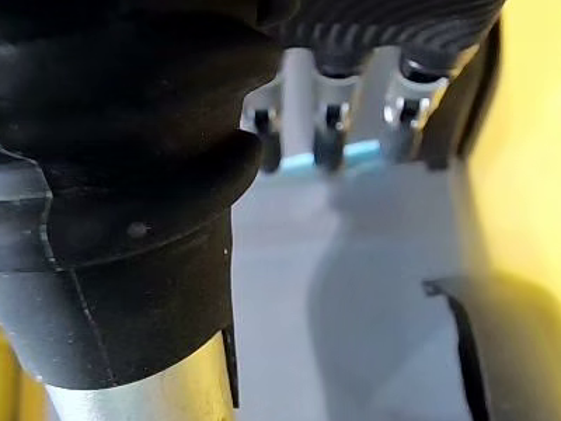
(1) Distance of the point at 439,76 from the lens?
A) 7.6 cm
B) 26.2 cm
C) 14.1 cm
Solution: C
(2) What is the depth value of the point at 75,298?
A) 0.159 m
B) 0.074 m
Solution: B
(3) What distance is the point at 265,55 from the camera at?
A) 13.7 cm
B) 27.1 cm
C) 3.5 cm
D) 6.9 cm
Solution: D
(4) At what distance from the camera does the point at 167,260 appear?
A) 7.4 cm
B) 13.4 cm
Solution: A
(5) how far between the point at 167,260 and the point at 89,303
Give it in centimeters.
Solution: 1.6 cm
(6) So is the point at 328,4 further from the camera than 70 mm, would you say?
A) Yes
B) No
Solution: A
